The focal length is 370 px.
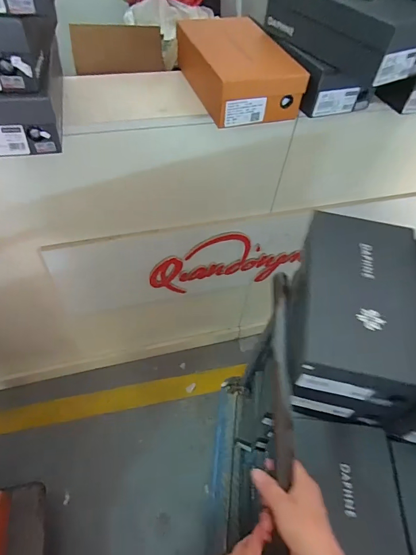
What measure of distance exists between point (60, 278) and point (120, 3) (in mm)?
1380

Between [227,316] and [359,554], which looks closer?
[359,554]

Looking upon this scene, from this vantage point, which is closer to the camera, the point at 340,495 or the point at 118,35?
the point at 340,495

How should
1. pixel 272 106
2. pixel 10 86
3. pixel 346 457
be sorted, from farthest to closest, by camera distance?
pixel 272 106
pixel 346 457
pixel 10 86

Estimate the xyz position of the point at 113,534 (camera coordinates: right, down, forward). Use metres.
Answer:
(-0.286, 0.779, 1.107)

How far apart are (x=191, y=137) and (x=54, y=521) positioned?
1.175 metres

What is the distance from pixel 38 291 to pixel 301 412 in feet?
2.653

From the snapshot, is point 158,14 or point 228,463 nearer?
point 228,463

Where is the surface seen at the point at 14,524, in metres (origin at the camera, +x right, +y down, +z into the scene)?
(-0.501, 0.639, 0.943)

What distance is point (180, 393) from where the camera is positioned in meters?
1.369

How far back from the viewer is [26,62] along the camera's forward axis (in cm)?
51.4

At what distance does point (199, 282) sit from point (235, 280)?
0.145m

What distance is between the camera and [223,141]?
937 millimetres

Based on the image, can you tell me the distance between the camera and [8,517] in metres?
0.942

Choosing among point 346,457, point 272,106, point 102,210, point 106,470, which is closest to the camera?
point 346,457

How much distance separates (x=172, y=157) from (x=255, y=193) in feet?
0.792

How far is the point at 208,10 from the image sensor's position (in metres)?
1.574

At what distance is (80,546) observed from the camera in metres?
1.073

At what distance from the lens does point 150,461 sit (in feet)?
4.042

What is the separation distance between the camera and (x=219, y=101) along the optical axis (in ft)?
2.162

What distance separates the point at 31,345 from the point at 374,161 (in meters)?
1.297

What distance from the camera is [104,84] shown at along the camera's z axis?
2.731 ft

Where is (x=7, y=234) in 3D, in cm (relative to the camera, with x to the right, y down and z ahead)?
(-50.9, -11.0, 92.7)
